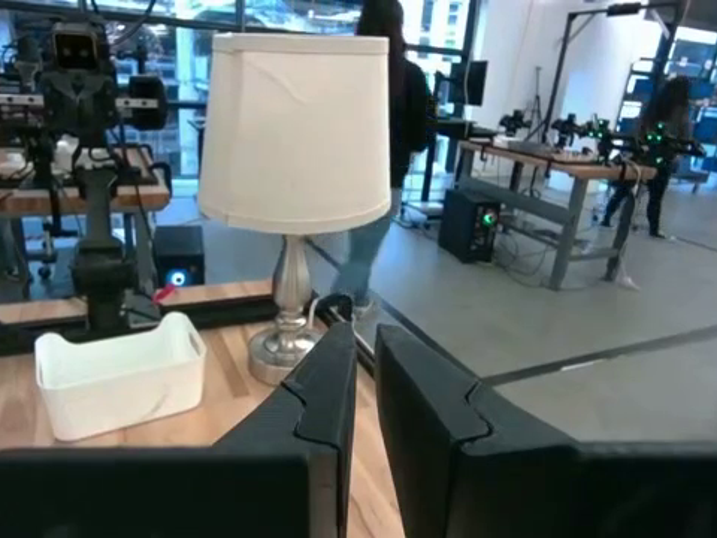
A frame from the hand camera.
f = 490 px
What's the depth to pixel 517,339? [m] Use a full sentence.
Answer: Pixel 517,339 is at a depth of 2.657m.
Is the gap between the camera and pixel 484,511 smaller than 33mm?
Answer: Nope.
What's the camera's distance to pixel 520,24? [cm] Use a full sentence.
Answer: The camera sees pixel 520,24 at a depth of 429.8cm.
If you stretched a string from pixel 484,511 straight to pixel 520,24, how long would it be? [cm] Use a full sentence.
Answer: The segment joining pixel 484,511 and pixel 520,24 has a length of 495.6cm.
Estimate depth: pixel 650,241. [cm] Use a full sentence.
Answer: Relative to the camera, pixel 650,241 sits at a depth of 462.7cm.
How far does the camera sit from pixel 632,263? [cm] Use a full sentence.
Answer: In this image, the depth of pixel 632,263 is roughly 400.4cm.
